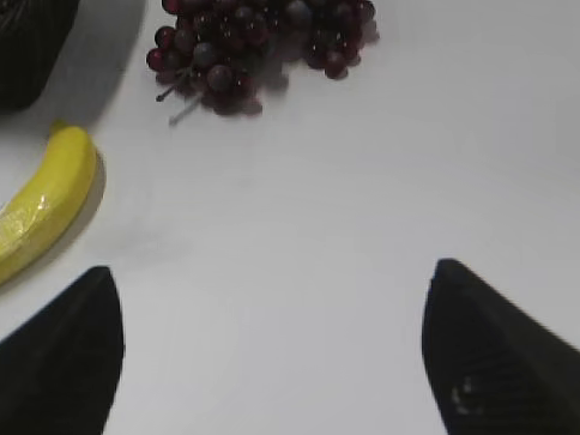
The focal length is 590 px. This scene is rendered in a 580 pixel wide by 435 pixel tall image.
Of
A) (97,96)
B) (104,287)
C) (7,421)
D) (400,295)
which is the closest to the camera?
(7,421)

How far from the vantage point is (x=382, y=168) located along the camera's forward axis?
1.338 ft

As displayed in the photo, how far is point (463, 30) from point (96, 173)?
0.310 metres

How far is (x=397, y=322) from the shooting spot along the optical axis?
13.86 inches

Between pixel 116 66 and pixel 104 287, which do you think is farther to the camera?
pixel 116 66

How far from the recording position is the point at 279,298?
0.357 metres

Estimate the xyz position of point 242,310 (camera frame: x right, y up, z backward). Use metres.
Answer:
(-0.028, -0.055, -0.352)

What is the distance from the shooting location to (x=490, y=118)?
0.433m

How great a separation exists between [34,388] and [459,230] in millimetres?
337

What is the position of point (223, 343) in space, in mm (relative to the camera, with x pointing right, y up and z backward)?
(-38, -72, -342)

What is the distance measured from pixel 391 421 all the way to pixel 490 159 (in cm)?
19.5

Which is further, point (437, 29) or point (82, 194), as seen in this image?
point (437, 29)

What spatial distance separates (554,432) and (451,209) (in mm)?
330

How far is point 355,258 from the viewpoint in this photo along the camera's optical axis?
0.372 meters

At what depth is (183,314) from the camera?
0.350 m

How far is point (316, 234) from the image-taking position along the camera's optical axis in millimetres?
380

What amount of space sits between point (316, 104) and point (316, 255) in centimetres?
12.5

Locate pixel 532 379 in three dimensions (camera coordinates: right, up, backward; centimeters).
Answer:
(3.2, -2.1, -8.0)

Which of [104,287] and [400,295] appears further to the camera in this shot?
[400,295]

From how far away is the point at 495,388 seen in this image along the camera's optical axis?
0.091m

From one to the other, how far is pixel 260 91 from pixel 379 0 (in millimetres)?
144

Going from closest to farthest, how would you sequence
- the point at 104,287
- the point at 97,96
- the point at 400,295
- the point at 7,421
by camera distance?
the point at 7,421
the point at 104,287
the point at 400,295
the point at 97,96

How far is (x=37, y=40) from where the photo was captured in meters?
0.389
